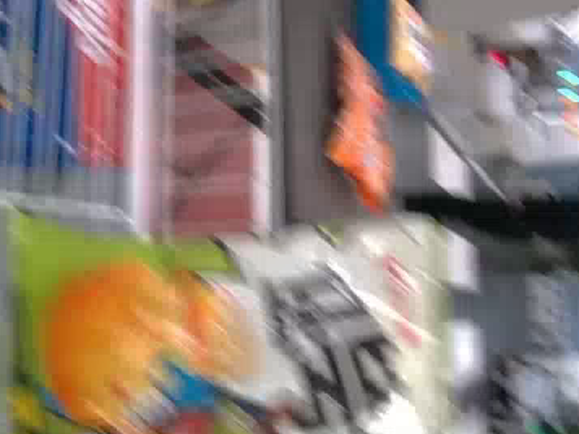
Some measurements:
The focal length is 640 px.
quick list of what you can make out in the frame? green and orange printed item, white item with black lettering, blue and red striped area, orange object, dark bar
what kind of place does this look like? It looks like a cluttered indoor space with colorful printed items, though the photo is very blurry.
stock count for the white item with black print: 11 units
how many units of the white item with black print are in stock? There are 11 units in stock.
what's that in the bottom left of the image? It's a blurry green item with a large orange shape printed on it, possibly packaging.
If you measured from the camera, how much farther would the spot at pixel (78,68) be than the point located at (214,379)? approx. 3.8 inches
